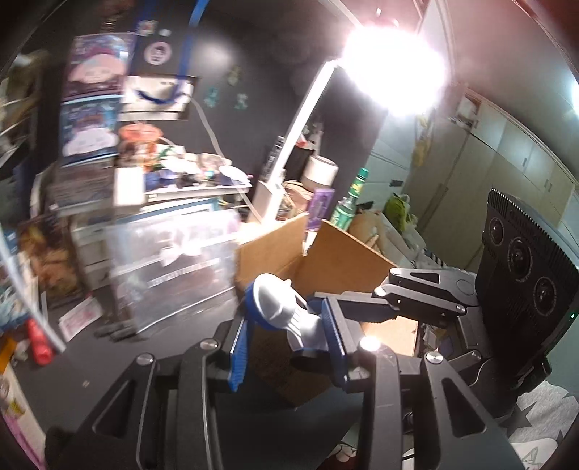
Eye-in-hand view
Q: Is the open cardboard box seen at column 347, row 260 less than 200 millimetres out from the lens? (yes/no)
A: No
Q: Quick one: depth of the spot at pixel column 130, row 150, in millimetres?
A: Approx. 247 millimetres
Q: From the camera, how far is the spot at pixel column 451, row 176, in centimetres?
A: Approx. 199 centimetres
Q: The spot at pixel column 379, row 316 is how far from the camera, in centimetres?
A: Approx. 13 centimetres
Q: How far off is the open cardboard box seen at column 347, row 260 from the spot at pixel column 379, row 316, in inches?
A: Approx. 7 inches
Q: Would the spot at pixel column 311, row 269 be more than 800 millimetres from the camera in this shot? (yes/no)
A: No
